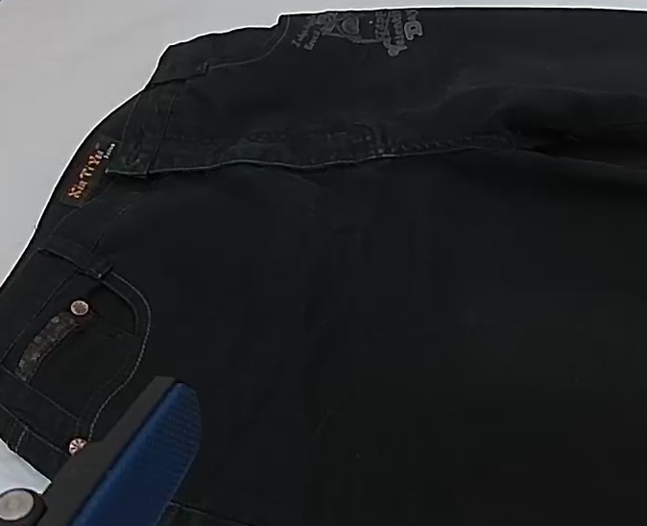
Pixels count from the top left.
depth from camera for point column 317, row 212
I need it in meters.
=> Around 0.306 meters.
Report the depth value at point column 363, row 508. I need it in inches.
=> 8.1 inches or so.
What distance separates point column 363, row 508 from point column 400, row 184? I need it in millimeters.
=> Close to 167 millimeters.
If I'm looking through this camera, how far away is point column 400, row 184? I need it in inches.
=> It's 12.0 inches away.
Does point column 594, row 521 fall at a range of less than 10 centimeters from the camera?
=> no
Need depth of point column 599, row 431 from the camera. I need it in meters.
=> Roughly 0.201 meters from the viewpoint.
